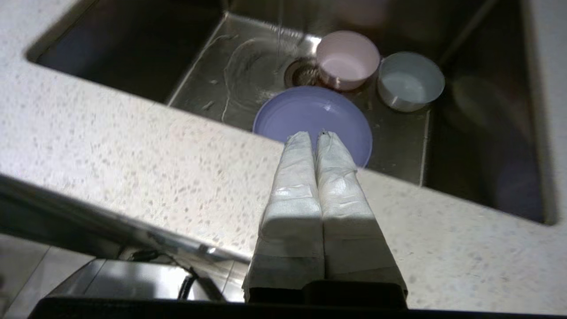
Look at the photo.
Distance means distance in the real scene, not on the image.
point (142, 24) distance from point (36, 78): 209 mm
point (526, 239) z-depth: 215 mm
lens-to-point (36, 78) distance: 255 mm
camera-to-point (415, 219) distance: 217 mm
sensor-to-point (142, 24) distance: 419 mm
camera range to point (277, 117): 508 mm
